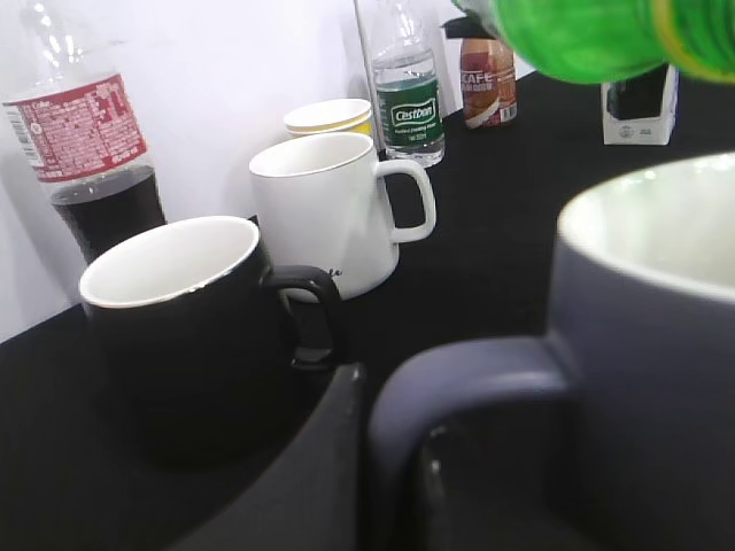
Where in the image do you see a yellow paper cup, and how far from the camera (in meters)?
[330, 115], 0.448 meters

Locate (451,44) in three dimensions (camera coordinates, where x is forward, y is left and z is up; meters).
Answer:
(0.645, -0.096, 0.241)

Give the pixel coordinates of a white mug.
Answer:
[334, 207]

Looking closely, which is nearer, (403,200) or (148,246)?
(148,246)

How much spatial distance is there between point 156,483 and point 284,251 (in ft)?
0.483

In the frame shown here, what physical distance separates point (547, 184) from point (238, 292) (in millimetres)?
296

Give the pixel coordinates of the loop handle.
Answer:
(459, 392)

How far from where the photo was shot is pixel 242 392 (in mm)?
238

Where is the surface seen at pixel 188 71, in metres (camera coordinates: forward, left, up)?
(0.433, 0.136, 0.141)

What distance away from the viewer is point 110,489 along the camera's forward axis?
0.243 meters

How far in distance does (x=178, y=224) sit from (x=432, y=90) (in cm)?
31.7

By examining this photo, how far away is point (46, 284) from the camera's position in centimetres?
38.6

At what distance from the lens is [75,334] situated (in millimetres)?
361

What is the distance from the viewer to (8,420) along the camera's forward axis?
29.6 centimetres

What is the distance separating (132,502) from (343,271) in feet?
0.529

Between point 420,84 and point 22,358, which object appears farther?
point 420,84

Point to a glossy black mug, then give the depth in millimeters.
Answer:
(190,323), 221 millimeters

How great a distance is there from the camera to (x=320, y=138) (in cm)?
37.9

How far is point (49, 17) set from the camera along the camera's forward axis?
0.285 metres

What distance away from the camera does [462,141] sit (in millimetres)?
571
